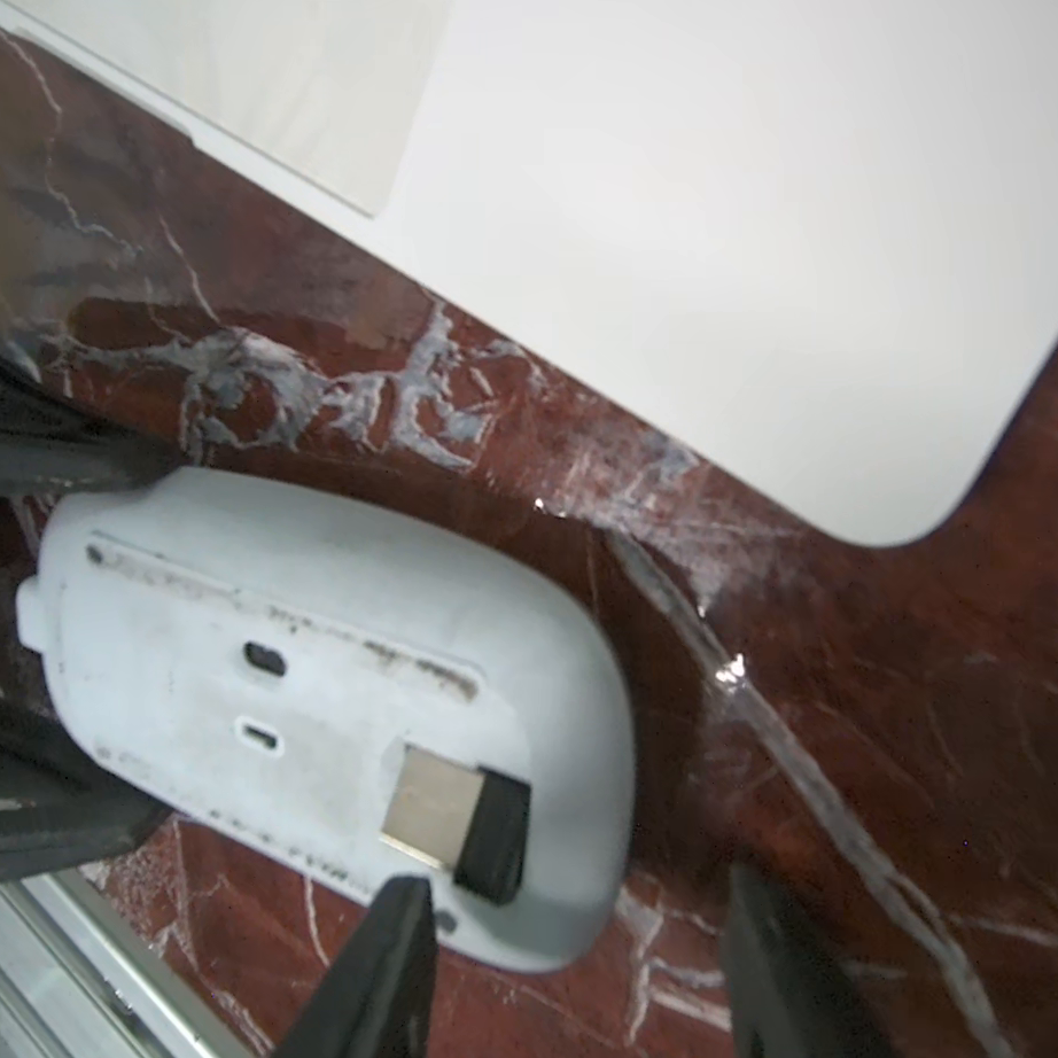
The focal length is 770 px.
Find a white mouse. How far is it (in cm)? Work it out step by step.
Pixel: (329, 691)
Opposite edges: (263, 852), (426, 522)
Size in the image = √((426 - 263)² + (852 - 522)²) = 368 px
True size ≈ 5.3 cm
Distance from the camera = focal length · true size / size in the image = 770 · 5.3 / 368 = 11.1 cm
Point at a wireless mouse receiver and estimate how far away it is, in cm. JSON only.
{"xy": [453, 811], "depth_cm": 10.0}
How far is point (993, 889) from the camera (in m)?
0.096
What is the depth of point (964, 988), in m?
0.099
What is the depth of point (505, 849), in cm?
9.7
